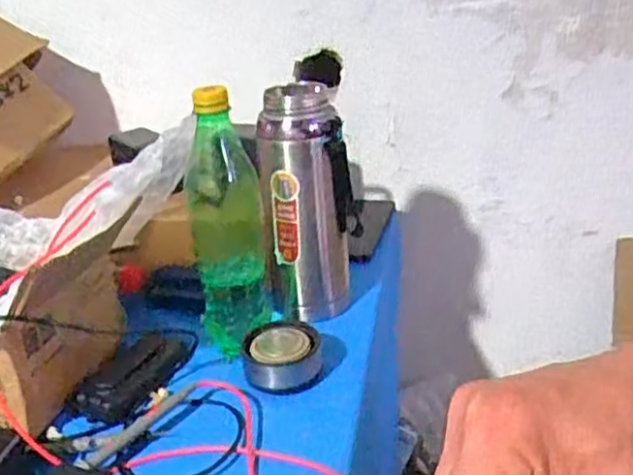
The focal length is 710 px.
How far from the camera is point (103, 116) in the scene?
40.10 inches

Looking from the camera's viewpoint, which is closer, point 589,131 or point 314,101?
point 314,101

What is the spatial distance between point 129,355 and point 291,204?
7.62 inches

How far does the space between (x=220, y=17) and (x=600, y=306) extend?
2.178 feet

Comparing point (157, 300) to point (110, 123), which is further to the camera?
point (110, 123)

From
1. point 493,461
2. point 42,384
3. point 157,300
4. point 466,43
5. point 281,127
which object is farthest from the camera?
point 466,43

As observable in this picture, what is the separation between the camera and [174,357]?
0.618m

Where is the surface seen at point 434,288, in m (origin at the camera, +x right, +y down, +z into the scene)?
(0.170, 0.073, 1.028)

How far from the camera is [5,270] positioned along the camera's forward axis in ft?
2.064

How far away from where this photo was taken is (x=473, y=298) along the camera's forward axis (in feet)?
3.380

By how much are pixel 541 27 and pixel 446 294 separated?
38.7 centimetres

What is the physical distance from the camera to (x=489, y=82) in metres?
0.884

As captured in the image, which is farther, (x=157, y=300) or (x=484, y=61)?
(x=484, y=61)

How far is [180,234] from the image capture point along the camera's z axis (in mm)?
727

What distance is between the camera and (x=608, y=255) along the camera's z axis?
0.966 m

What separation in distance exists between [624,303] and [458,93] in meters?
0.352

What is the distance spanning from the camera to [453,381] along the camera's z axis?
97.6 centimetres

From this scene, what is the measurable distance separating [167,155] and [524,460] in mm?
540

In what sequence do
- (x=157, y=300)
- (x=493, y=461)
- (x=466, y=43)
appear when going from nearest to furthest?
(x=493, y=461), (x=157, y=300), (x=466, y=43)

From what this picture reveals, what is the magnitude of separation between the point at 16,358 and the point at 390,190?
0.554m

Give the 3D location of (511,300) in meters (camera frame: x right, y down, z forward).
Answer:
(0.279, 0.090, 1.027)

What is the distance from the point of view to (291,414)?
0.585m

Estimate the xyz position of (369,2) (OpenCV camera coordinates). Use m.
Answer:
(0.065, -0.287, 0.872)
